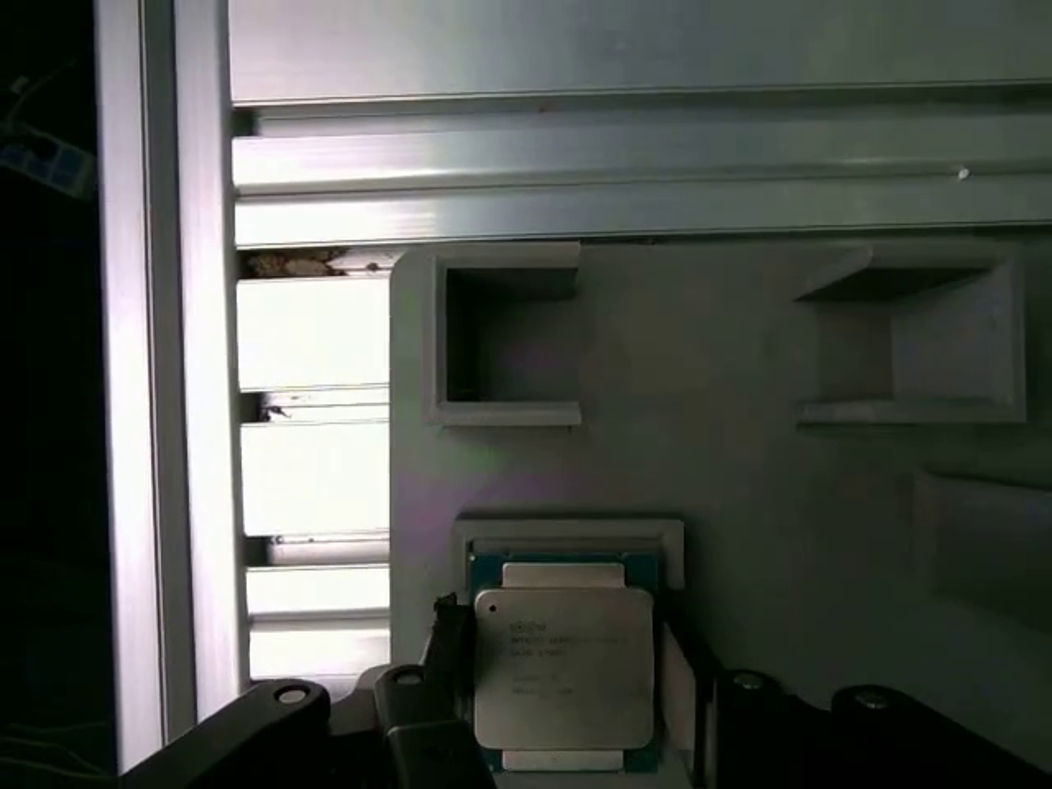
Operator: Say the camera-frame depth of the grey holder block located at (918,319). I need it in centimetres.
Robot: Somewhere near 16.2cm.
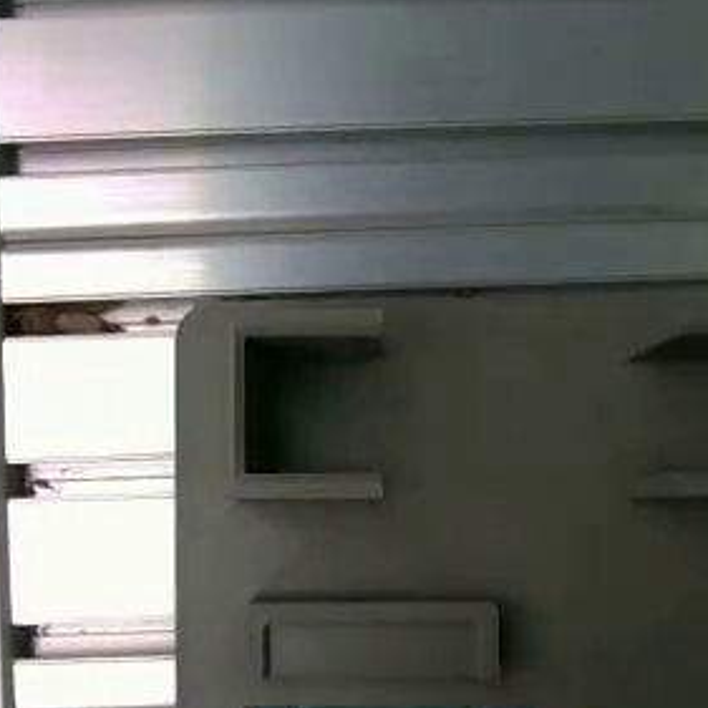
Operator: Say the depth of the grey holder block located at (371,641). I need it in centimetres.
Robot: Somewhere near 23.0cm.
